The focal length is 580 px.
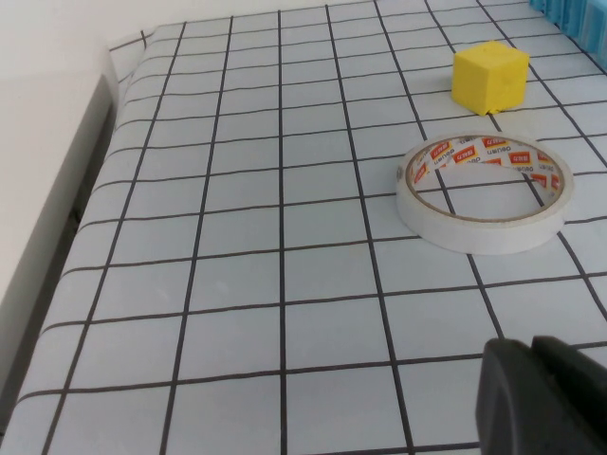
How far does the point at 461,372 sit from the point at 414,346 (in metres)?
0.024

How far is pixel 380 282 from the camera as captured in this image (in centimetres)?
30.4

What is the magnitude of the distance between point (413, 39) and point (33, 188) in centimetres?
36.6

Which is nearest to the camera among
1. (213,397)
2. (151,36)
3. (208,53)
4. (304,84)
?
(213,397)

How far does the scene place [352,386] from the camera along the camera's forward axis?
25.7 centimetres

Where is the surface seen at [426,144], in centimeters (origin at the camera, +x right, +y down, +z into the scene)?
(7.7, -5.7, 36.8)

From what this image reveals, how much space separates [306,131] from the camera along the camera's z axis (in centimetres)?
43.5

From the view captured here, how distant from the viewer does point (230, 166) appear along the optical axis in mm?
407

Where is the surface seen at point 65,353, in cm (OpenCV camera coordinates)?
(-11.9, 5.9, 28.9)

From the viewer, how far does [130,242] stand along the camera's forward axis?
0.351 meters

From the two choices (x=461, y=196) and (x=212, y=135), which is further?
(x=212, y=135)

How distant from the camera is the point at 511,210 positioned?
1.112 feet

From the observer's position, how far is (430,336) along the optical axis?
275mm

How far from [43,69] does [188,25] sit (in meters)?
0.172

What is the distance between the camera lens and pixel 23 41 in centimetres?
63.3

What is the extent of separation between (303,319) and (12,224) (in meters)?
0.273

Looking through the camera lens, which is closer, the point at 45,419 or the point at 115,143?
the point at 45,419
